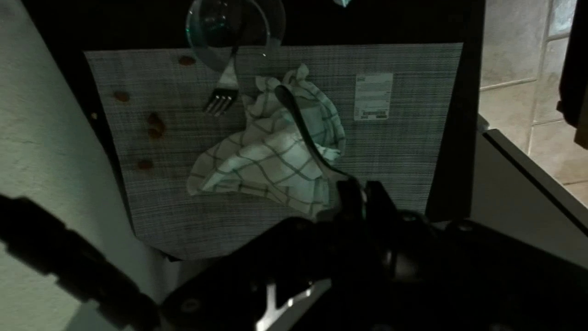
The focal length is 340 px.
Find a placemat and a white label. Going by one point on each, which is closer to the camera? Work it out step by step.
Placemat: at (196, 226), depth ≈ 53.3 cm
White label: at (374, 83), depth ≈ 41.5 cm
Depths: 41.5 < 53.3
Answer: white label
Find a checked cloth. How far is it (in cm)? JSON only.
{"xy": [260, 164], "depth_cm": 40.6}
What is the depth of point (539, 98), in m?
1.167
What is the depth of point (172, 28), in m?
0.386
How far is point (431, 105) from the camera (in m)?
0.429
